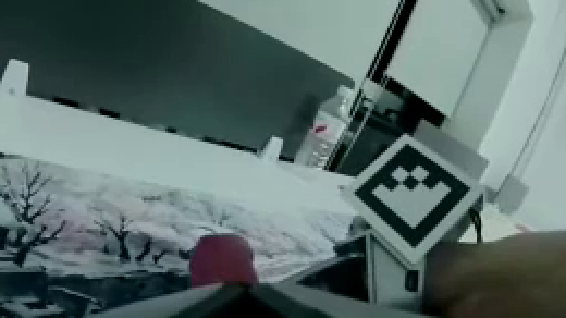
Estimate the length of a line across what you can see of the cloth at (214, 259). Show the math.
Actual size ≈ 5.0 cm
Endpoints: (189, 261), (252, 258)
Size in pixels = √((252 − 189)² + (261 − 258)²) = 63 px
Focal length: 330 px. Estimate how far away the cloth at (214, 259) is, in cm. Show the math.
Depth = focal length × actual size ÷ size in pixels = 330 × 5.0 ÷ 63 = 26.2 cm
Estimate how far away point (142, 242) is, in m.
0.302
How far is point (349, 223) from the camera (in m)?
0.597
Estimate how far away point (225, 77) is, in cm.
62.5
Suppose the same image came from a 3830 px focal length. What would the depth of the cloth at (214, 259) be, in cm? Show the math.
Depth = focal length × actual size ÷ size in pixels = 3830 × 5.0 ÷ 63 = 304.0 cm
